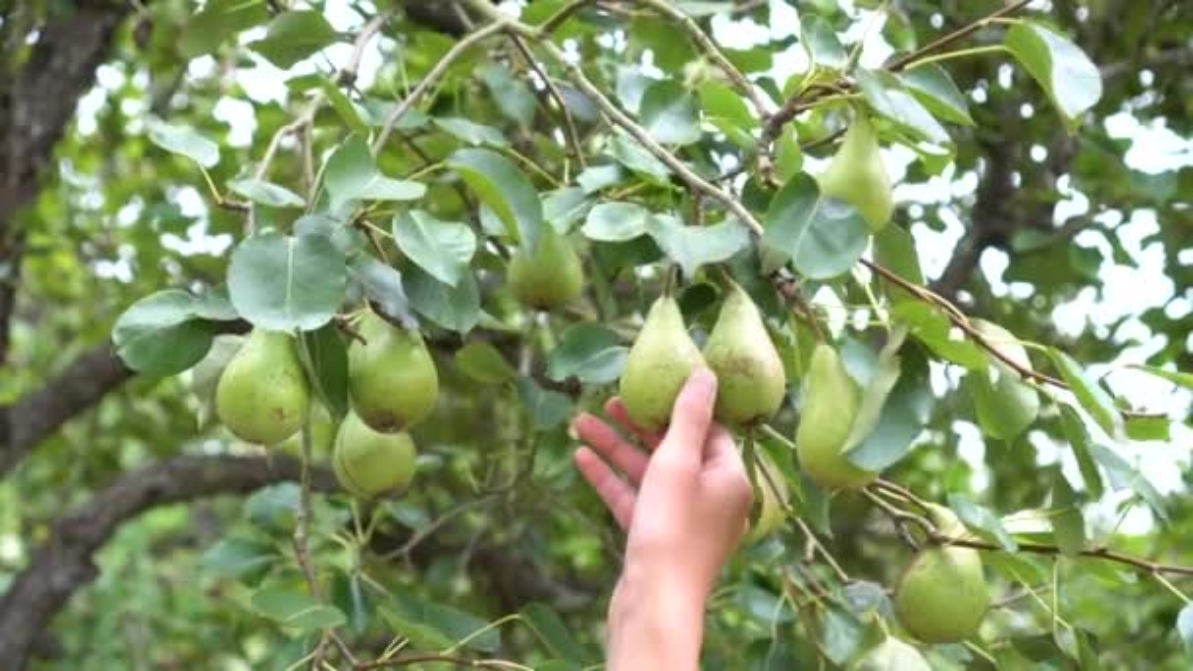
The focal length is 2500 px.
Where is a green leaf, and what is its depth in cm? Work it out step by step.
Pixel: (287, 281)
Endpoints: (228, 279), (346, 283)
Size in pixels = √((346 - 228)² + (283 - 279)²) = 118 px
Actual size ≈ 6.8 cm
Distance = focal length × actual size / size in pixels = 2500 × 6.8 / 118 = 144.1 cm
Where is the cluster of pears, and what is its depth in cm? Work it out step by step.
Pixel: (373, 399)
Endpoints: (216, 387), (426, 414)
Size in pixels = √((426 - 216)² + (414 - 387)²) = 212 px
Actual size ≈ 13.2 cm
Distance = focal length × actual size / size in pixels = 2500 × 13.2 / 212 = 155.7 cm
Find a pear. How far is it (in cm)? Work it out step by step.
Pixel: (744, 363)
Endpoints: (730, 281), (752, 424)
Size in pixels = √((752 - 730)² + (424 - 281)²) = 145 px
Actual size ≈ 8.8 cm
Distance = focal length × actual size / size in pixels = 2500 × 8.8 / 145 = 151.7 cm
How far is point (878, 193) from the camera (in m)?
1.536
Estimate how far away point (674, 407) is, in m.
1.507
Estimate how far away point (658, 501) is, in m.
1.543
